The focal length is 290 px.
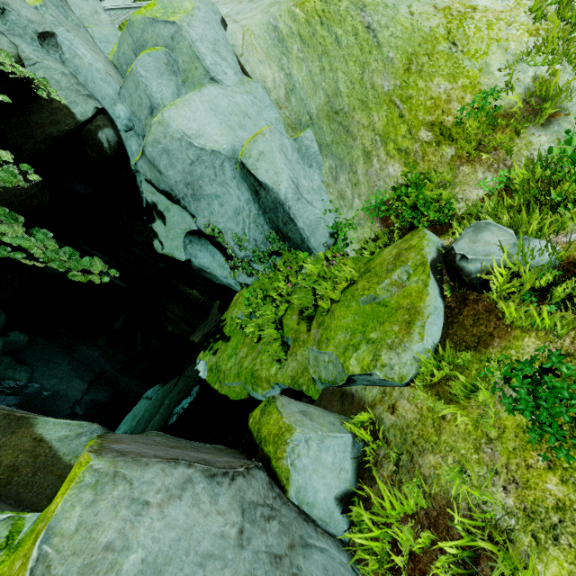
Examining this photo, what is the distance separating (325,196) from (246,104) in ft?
8.85

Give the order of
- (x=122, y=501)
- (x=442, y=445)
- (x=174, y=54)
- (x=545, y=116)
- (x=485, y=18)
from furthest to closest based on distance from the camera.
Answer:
1. (x=174, y=54)
2. (x=485, y=18)
3. (x=545, y=116)
4. (x=442, y=445)
5. (x=122, y=501)

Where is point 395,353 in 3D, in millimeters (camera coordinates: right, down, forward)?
(1233, 748, 3303)

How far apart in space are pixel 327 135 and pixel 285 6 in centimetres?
266

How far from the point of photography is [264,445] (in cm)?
303

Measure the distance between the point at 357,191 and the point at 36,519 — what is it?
6.58m

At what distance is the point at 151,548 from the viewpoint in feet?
4.88

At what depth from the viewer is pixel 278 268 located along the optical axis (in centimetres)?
782

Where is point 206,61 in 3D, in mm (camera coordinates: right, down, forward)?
(-1755, -4878, 6207)

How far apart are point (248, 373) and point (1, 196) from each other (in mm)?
5389

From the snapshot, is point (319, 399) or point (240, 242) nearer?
point (319, 399)

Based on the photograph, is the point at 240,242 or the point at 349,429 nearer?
the point at 349,429

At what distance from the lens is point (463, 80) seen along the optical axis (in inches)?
197

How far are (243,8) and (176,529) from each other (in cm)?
958

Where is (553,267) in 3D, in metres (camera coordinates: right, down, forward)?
(2.62, -0.20, 2.84)

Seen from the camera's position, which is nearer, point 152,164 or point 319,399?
point 319,399

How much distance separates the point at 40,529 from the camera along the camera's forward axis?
1424 mm

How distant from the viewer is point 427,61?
518 centimetres

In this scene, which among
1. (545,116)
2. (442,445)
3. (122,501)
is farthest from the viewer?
(545,116)

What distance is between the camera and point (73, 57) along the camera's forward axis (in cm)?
601

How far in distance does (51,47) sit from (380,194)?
7207mm

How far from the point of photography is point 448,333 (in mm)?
3320

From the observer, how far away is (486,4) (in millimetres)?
4945
